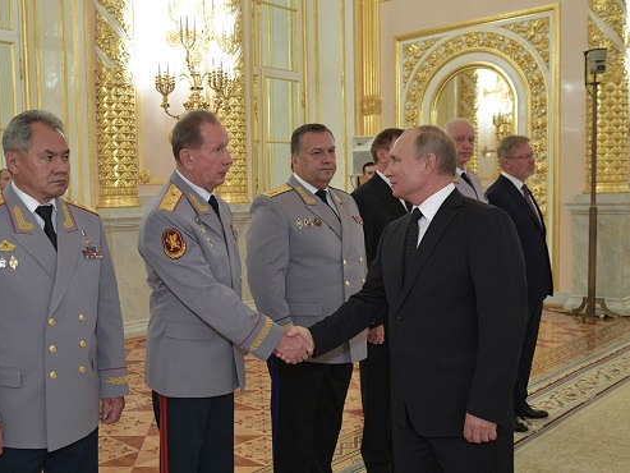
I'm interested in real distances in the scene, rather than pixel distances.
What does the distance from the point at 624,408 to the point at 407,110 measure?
18.3 ft

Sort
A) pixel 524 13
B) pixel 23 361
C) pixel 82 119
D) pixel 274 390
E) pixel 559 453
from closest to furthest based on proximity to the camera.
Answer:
pixel 23 361, pixel 274 390, pixel 559 453, pixel 82 119, pixel 524 13

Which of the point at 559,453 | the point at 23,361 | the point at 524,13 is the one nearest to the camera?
the point at 23,361

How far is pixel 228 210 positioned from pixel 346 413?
2.16 m

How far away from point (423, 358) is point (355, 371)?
3399 mm

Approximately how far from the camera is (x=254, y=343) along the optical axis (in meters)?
2.25

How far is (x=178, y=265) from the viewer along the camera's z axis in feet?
7.16

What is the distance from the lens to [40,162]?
1887mm

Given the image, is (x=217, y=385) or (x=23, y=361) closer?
(x=23, y=361)

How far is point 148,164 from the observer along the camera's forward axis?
6789mm

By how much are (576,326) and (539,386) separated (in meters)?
2.29

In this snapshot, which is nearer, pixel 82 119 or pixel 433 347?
pixel 433 347

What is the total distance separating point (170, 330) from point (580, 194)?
252 inches

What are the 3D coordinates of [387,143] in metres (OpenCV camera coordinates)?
(0.34, -0.43, 3.25)

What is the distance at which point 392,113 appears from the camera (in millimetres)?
9224

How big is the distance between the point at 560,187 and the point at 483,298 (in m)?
6.37

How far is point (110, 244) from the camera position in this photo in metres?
6.23

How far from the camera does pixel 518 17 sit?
8093 millimetres

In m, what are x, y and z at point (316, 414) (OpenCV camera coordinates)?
(0.00, 0.70, 2.72)

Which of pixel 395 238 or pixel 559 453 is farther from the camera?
pixel 559 453

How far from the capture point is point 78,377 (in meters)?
1.95

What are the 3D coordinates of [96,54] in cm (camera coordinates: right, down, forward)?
(-200, -167, 630)

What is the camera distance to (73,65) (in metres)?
6.16
